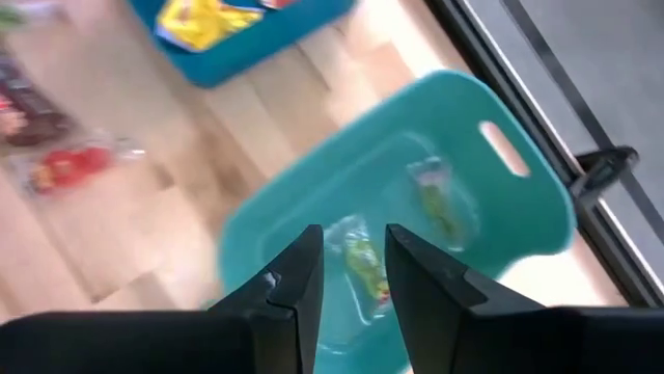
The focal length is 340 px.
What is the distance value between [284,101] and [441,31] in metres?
0.164

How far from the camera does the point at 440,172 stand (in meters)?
0.281

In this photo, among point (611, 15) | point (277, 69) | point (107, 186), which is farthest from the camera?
point (611, 15)

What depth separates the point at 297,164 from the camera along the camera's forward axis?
0.188m

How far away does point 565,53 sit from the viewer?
1.444 metres

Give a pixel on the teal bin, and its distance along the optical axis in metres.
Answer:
[520,224], 0.247 metres

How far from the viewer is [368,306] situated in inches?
9.98

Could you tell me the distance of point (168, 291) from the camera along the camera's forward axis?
23.8cm

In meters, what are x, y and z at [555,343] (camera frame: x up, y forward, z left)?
(-0.019, 0.040, -0.027)

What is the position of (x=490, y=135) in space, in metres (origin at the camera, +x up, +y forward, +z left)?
(0.037, 0.250, -0.119)

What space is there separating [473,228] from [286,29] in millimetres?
214

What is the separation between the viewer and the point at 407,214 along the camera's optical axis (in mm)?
275

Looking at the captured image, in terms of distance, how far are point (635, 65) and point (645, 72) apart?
0.057m

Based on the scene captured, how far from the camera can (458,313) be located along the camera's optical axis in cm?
6.2

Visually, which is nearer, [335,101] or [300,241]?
[300,241]

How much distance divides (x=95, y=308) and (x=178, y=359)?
0.249 meters

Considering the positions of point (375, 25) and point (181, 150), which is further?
point (375, 25)

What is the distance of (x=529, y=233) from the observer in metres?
0.239
